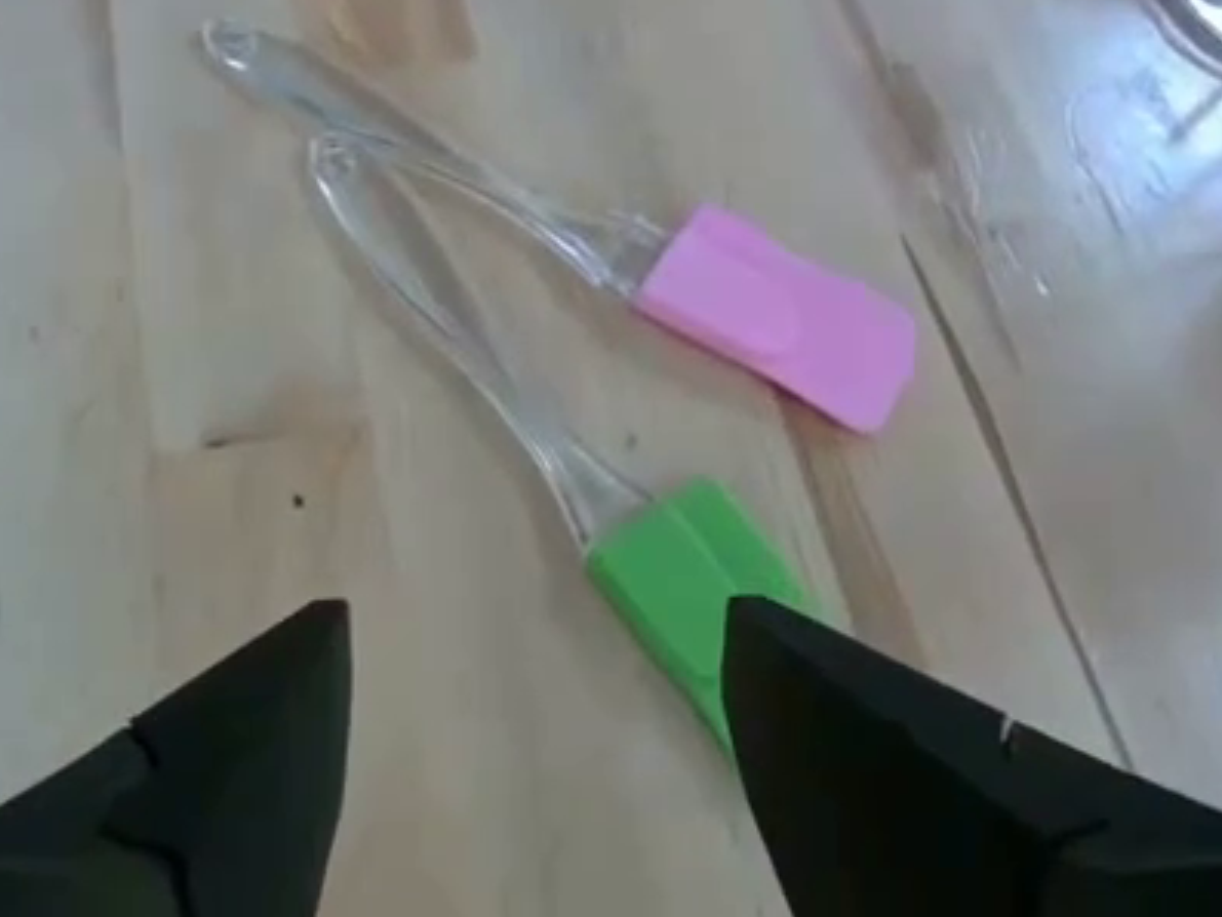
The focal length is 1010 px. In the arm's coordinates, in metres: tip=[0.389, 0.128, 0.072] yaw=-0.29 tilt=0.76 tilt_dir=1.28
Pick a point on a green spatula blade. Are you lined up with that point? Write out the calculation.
Green spatula blade: pixel (687, 558)
Where the gripper would land if lowered straight down: (522, 757)
Error right in the image ≈ 0.033 m
Error up in the image ≈ 0.038 m
Image right, in the arm's axes = (cos(yaw), sin(yaw)) = (cos(-0.29), sin(-0.29)) = (0.958, -0.286)
Image up, in the arm's axes = (-sin(yaw), cos(yaw)) = (0.286, 0.958)
Move = error right × image right + error up × image up = 0.033 × (0.958, -0.286) + 0.038 × (0.286, 0.958) = (0.042, 0.027) m
Target = tip + move = (0.389, 0.128) + (0.042, 0.027) = (0.431, 0.155) m
Length of the move = √(0.042² + 0.027²) = 0.050 m
Lined up (within 0.02 m)? 0.050 ≥ 0.02, so no
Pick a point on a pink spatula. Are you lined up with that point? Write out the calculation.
Pink spatula: pixel (783, 315)
Where the gripper would land if lowered straight down: (522, 757)
Error right in the image ≈ 0.059 m
Error up in the image ≈ 0.094 m
Image right, in the arm's axes = (cos(yaw), sin(yaw)) = (cos(-0.29), sin(-0.29)) = (0.958, -0.286)
Image up, in the arm's axes = (-sin(yaw), cos(yaw)) = (0.286, 0.958)
Move = error right × image right + error up × image up = 0.059 × (0.958, -0.286) + 0.094 × (0.286, 0.958) = (0.083, 0.073) m
Target = tip + move = (0.389, 0.128) + (0.083, 0.073) = (0.472, 0.201) m
Length of the move = √(0.083² + 0.073²) = 0.111 m
Lined up (within 0.02 m)? 0.111 ≥ 0.02, so no
